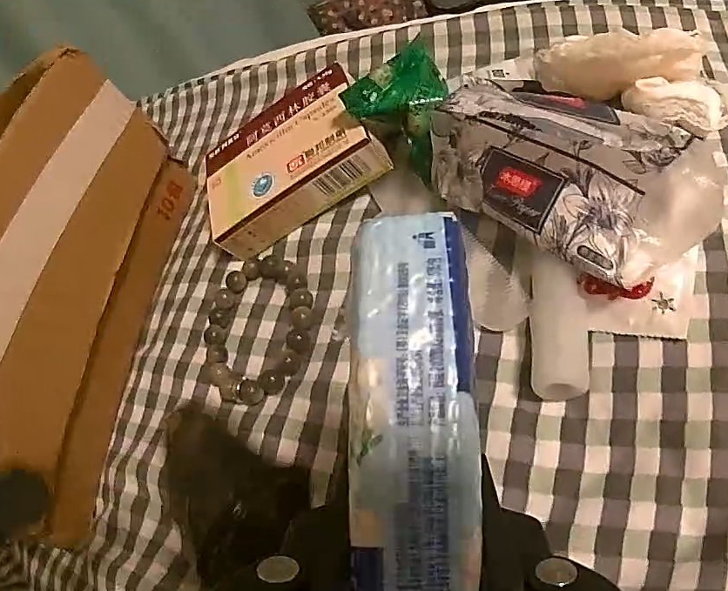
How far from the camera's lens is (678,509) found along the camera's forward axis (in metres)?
0.14

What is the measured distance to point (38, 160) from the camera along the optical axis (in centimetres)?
25.2

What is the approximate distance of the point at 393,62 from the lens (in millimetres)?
265

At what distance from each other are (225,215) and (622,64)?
218 millimetres

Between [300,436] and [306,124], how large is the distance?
16.4cm

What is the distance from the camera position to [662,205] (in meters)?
0.17

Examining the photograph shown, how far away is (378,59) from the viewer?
0.35 m

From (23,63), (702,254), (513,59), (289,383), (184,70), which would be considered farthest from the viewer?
(184,70)

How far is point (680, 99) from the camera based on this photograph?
0.18m

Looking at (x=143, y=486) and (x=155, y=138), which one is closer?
(x=143, y=486)

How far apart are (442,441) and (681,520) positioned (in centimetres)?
12.3

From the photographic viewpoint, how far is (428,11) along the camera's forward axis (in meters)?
1.52

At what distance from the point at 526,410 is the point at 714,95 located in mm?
164

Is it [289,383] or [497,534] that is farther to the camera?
[289,383]

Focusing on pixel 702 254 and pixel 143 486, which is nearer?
pixel 702 254

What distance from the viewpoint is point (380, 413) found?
7.9 centimetres

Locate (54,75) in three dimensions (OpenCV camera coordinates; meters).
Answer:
(-0.187, -0.132, 0.262)

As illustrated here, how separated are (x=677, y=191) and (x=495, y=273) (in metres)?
0.09

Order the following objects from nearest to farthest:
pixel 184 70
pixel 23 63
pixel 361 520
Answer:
pixel 361 520 → pixel 23 63 → pixel 184 70

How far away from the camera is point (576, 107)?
0.635ft

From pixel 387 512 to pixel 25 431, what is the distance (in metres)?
0.24

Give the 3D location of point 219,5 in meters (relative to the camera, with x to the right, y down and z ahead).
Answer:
(-0.330, -0.638, 1.031)

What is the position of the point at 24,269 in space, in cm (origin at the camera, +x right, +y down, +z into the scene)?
(-17.8, -1.6, 24.1)
